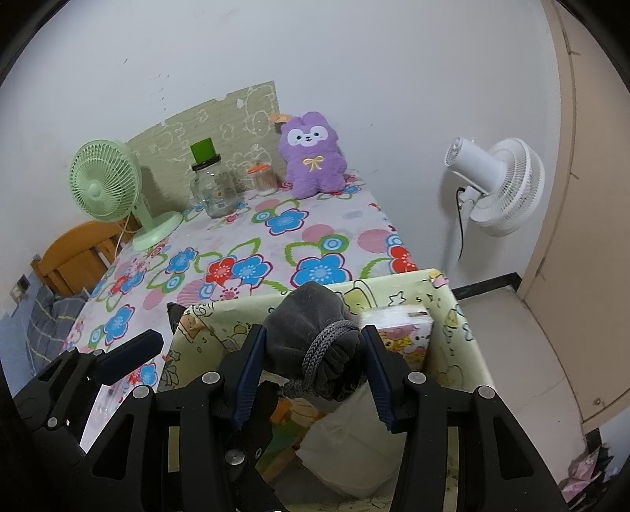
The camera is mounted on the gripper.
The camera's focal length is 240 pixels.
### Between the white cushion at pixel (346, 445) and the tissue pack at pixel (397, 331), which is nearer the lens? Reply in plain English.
It looks like the white cushion is nearer.

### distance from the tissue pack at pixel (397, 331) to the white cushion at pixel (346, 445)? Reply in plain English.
That's roughly 3.1 in.

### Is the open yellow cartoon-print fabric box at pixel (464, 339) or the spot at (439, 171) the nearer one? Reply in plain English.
The open yellow cartoon-print fabric box at pixel (464, 339) is in front.

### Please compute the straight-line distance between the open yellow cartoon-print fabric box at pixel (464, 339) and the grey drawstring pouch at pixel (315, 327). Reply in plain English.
Estimated: 3.4 in.

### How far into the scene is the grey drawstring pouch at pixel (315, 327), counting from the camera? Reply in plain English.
Around 4.4 in.

